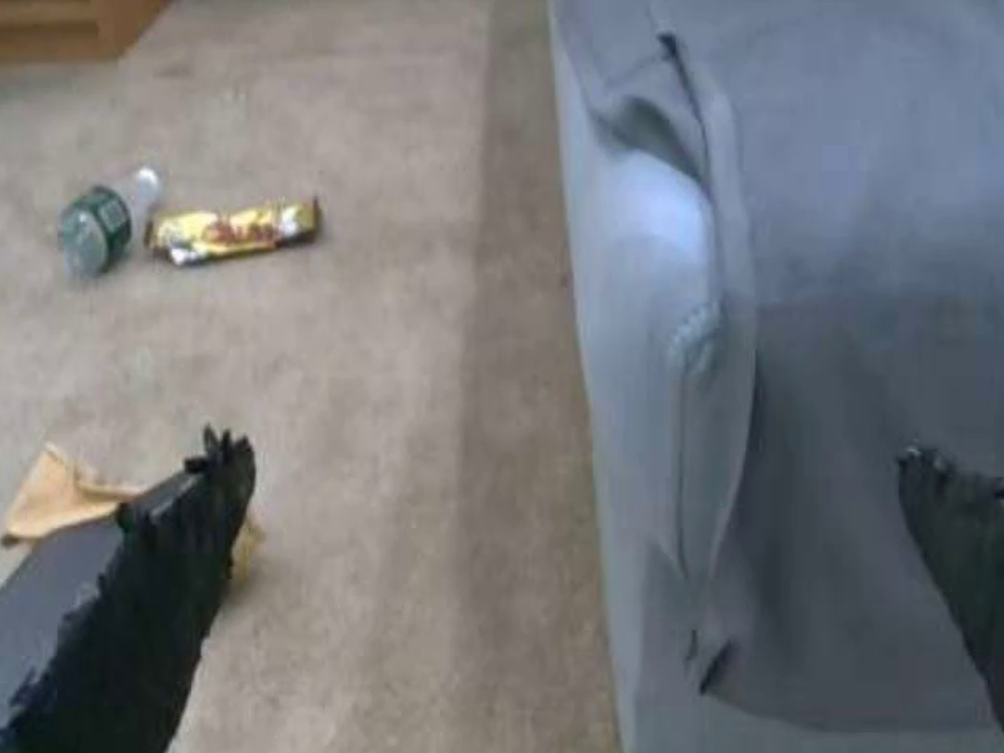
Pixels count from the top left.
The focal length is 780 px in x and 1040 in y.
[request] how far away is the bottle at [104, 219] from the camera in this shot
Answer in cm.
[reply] 90 cm.
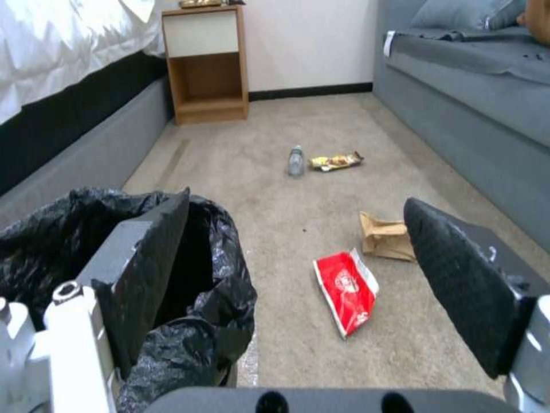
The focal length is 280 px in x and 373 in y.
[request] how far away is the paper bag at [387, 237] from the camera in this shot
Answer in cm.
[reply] 66 cm.
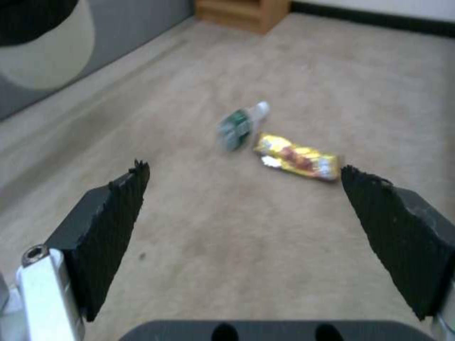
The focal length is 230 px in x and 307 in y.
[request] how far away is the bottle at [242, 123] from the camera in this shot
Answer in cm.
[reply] 57 cm.
